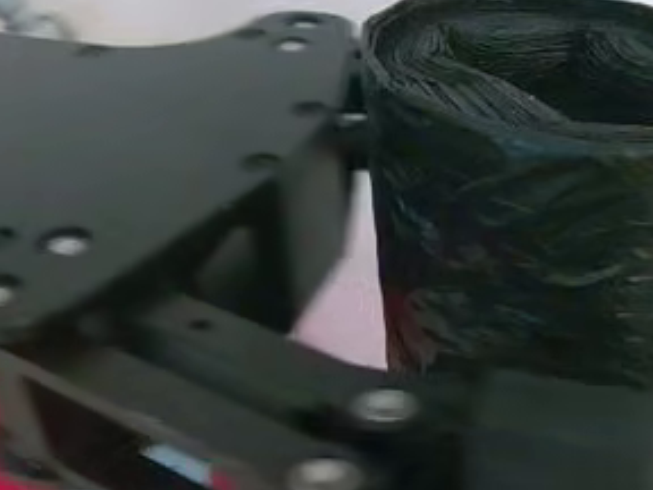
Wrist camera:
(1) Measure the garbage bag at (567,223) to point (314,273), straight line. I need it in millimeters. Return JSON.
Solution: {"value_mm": 46}
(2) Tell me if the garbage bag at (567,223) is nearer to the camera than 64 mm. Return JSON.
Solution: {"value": false}
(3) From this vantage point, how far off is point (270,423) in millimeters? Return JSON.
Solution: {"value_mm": 100}
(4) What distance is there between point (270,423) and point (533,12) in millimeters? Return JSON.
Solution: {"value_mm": 70}
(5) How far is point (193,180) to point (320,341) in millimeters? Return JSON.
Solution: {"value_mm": 291}
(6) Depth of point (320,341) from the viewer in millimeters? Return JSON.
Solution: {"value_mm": 399}
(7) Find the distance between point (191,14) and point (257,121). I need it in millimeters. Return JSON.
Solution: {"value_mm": 271}
